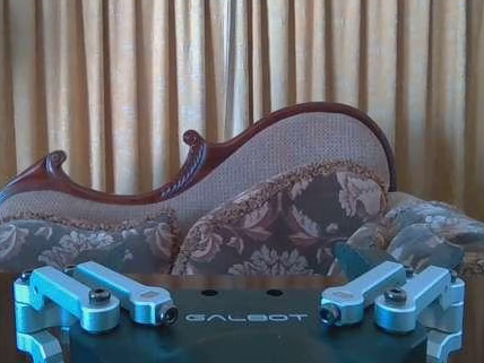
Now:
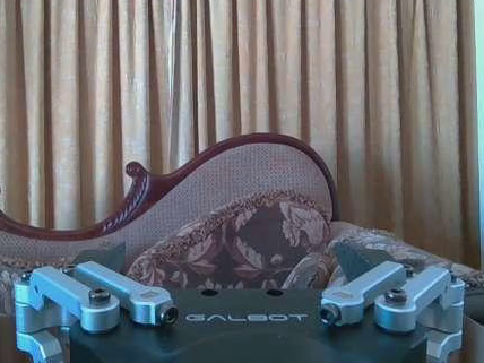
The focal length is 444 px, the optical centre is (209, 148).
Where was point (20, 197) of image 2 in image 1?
[84, 162]
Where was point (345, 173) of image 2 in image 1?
[404, 142]
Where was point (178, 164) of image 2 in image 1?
[233, 132]
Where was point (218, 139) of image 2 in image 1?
[273, 108]
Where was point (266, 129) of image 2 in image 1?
[322, 98]
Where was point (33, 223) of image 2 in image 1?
[96, 187]
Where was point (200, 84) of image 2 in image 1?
[256, 51]
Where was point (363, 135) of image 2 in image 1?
[424, 103]
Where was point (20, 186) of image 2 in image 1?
[83, 151]
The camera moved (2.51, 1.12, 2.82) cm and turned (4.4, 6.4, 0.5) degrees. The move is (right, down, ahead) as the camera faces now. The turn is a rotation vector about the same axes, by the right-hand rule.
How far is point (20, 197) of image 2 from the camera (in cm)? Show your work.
Same point in image 1: (84, 162)
Lens distortion: small
With the camera's turn undone = (84, 162) rotated by (-4.4, -6.4, -0.5) degrees = (28, 199)
Parallax in x = 28 - 20 = 8 px, too small to triangulate
Estimated depth: about 221.7 cm
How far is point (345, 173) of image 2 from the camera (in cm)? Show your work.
Same point in image 1: (404, 142)
Lens distortion: small
With the camera's turn undone = (404, 142) rotated by (-4.4, -6.4, -0.5) degrees = (348, 174)
Parallax in x = 348 - 345 = 3 px, too small to triangulate
Estimated depth: about 236.6 cm
